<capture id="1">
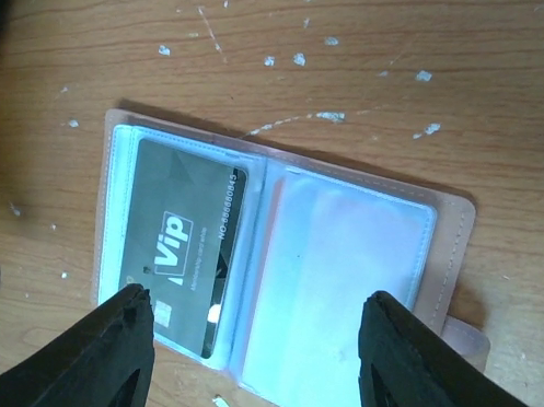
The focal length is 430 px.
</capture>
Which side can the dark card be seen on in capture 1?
left
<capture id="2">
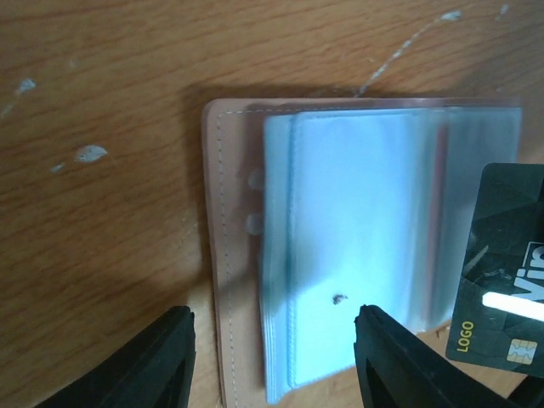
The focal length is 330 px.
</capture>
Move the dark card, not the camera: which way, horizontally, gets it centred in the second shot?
left
